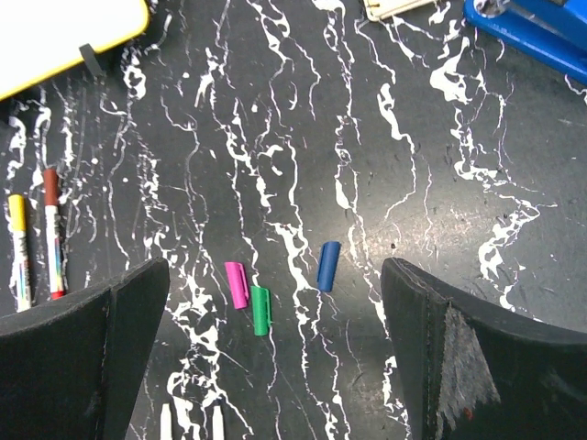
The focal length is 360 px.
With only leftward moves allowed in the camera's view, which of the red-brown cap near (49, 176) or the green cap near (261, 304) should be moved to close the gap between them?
the green cap
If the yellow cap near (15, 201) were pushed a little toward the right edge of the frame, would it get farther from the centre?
no
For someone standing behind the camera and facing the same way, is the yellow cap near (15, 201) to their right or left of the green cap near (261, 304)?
left
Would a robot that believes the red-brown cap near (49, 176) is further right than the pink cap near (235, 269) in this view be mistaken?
yes
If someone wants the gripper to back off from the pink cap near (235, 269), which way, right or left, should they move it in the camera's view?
right
